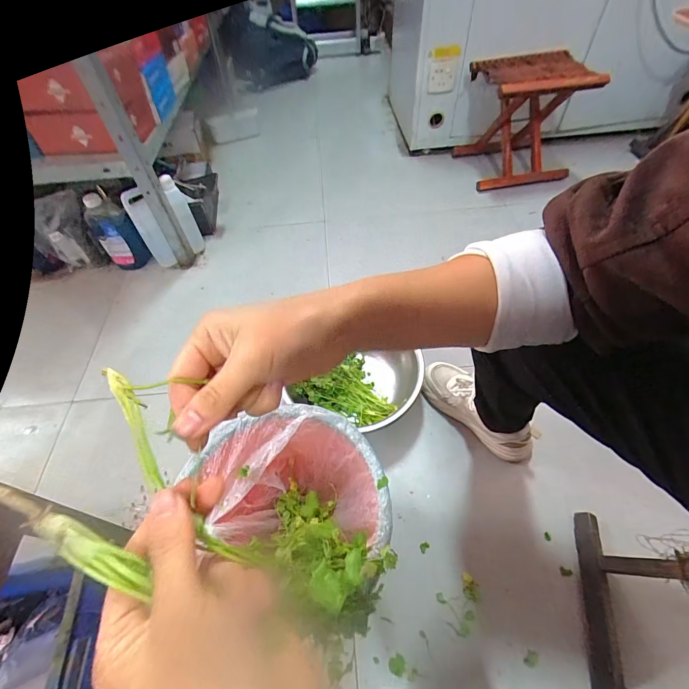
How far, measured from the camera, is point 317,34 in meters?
1.893

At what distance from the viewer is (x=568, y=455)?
2.168 ft

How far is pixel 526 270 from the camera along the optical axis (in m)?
0.249

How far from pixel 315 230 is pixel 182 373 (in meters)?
0.957

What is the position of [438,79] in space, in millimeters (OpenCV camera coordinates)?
(321, -906, 1227)

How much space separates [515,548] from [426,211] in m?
0.951

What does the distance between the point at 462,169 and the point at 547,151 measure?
1.015 ft

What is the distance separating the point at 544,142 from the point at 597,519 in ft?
4.246

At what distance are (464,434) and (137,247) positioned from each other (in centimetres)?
99.9

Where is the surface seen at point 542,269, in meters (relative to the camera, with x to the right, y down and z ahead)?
(0.138, -0.052, 0.251)

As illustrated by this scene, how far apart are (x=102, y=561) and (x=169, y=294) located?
95.2 centimetres

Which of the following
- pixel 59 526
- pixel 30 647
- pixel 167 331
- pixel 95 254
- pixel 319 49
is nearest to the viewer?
pixel 59 526

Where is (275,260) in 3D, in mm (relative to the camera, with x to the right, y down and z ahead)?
(-202, -245, 1041)

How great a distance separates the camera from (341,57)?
1988mm

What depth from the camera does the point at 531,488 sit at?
2.141ft

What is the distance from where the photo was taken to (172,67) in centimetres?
119.7

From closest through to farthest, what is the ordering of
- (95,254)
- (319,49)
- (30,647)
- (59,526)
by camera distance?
(59,526)
(30,647)
(95,254)
(319,49)

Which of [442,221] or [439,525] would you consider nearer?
[439,525]

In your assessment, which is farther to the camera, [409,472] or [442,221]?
[442,221]

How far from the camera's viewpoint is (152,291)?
3.271 feet

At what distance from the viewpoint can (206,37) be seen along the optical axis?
4.453 ft

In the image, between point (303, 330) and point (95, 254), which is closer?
point (303, 330)

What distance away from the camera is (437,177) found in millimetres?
1294
